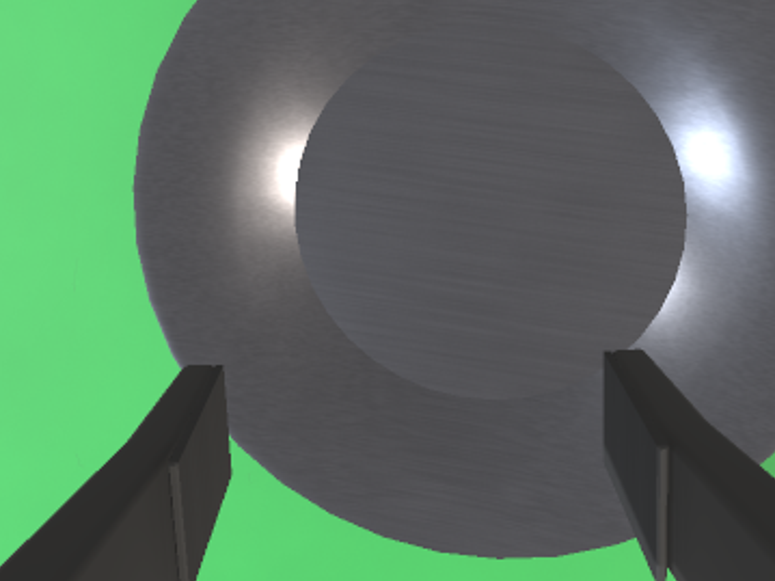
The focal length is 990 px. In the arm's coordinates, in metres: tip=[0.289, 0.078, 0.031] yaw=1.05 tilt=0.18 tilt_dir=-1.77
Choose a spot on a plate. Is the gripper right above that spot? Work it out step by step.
Plate: pixel (497, 193)
Spot straight below the gripper: (473, 228)
Offset right in the image ~ 0.006 m
Offset up in the image ~ 0.009 m
Image right, in the arm's axes = (cos(yaw), sin(yaw)) = (cos(1.05), sin(1.05)) = (0.498, 0.867)
Image up, in the arm's axes = (-sin(yaw), cos(yaw)) = (-0.867, 0.498)
Move = offset right * image right + offset up * image up = 0.006 * (0.498, 0.867) + 0.009 * (-0.867, 0.498) = (-0.005, 0.010) m
New position = tip + move = (0.289, 0.078) + (-0.005, 0.010) = (0.284, 0.088) m
Distance to move = sqrt((-0.005)**2 + 0.010**2) = 0.011 m
Lined up (within 0.02 m)? 0.011 < 0.02, so yes
